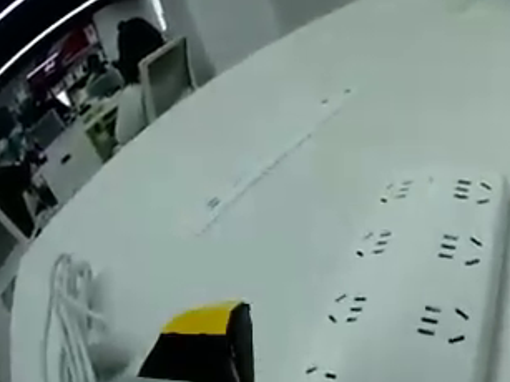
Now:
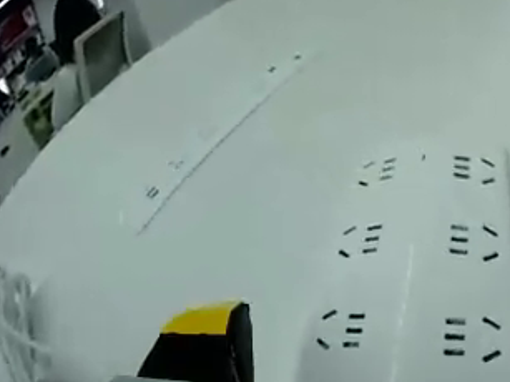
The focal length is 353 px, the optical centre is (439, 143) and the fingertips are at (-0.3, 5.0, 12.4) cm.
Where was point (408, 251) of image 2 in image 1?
[407, 254]
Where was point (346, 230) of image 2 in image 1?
[365, 235]
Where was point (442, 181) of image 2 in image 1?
[443, 200]
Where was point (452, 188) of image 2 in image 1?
[451, 206]
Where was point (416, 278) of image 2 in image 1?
[409, 274]
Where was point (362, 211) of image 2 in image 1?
[379, 222]
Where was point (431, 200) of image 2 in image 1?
[431, 215]
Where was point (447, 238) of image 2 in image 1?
[439, 245]
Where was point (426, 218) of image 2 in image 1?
[424, 229]
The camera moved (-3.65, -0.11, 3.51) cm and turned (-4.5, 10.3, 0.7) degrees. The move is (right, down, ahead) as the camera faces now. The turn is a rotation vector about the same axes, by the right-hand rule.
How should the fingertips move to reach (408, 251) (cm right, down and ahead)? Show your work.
Same point in image 1: (407, 254)
Lens distortion: small
Without the rotation = (407, 254) rotated by (4.5, -10.3, -0.7) degrees = (344, 228)
Parallax in x = 344 − 408 = -64 px
Pixels from centre = 344 − 439 = -95 px
Depth = (focal length × move right − pixels from centre × move ahead) ÷ parallax = (353 × (-3.65) − (-95) × 3.51) ÷ (-64) = (-1288.45 − (-333.45)) ÷ (-64) = -955 ÷ (-64) = 14.9 cm
Right of the camera ≈ -1.4 cm
Down from the camera ≈ 4.8 cm
Offset = (right, down, depth) − fingertips = (-1.4, 4.8, 14.9) − (-0.3, 5.0, 12.4) = (-1.1, -0.2, 2.5) cm
Between the fingers? no
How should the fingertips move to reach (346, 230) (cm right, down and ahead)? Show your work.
Same point in image 1: (365, 235)
Lens distortion: small
Without the rotation = (365, 235) rotated by (4.5, -10.3, -0.7) degrees = (298, 211)
Parallax in x = 298 − 346 = -48 px
Pixels from centre = 298 − 439 = -141 px
Depth = (focal length × move right − pixels from centre × move ahead) ÷ parallax = (353 × (-3.65) − (-141) × 3.51) ÷ (-48) = (-1288.45 − (-494.91)) ÷ (-48) = -793.54 ÷ (-48) = 16.5 cm
Right of the camera ≈ -4.6 cm
Down from the camera ≈ 4.3 cm
Offset = (right, down, depth) − fingertips = (-4.6, 4.3, 16.5) − (-0.3, 5.0, 12.4) = (-4.3, -0.7, 4.1) cm
Between the fingers? no
